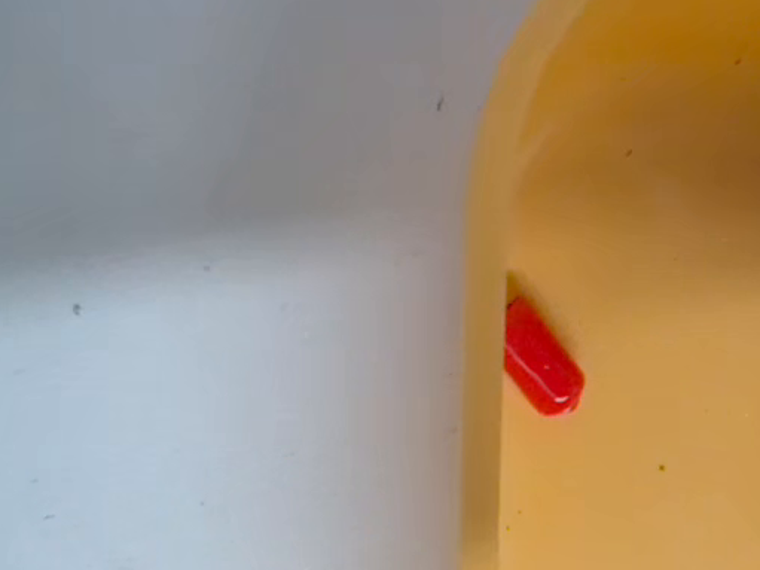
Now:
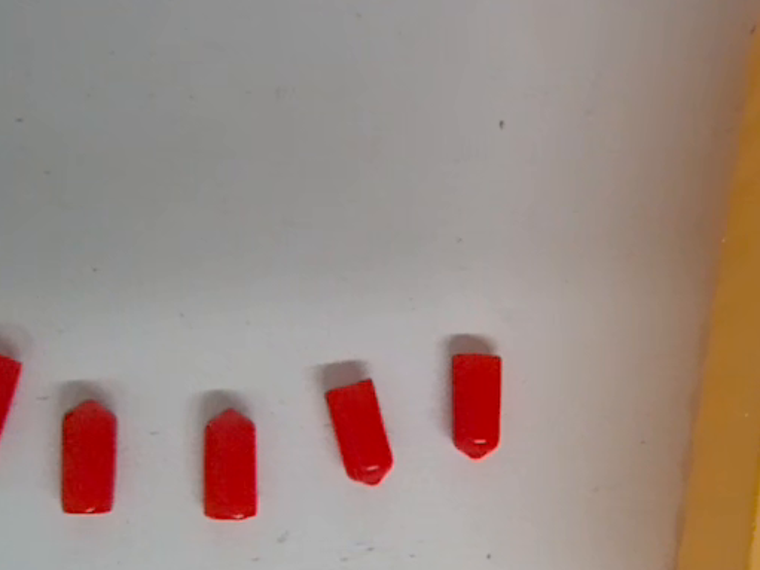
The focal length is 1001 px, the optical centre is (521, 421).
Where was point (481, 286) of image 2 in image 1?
[79, 536]
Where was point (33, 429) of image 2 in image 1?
out of view
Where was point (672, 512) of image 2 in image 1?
out of view
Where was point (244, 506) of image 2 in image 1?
out of view
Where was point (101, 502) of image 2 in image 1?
out of view
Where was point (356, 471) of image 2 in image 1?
out of view
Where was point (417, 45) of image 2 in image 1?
out of view
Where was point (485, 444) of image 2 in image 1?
out of view
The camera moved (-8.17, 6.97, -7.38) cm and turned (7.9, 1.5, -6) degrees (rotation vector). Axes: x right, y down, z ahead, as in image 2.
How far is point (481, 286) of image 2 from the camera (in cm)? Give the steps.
In image 1: (79, 536)
Lens distortion: small, but non-square pixels can throw off triangulation
Depth by eye ≈ 25.8 cm
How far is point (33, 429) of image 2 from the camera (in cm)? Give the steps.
In image 1: out of view, so can't triangulate
Depth by eye ≈ 23.0 cm
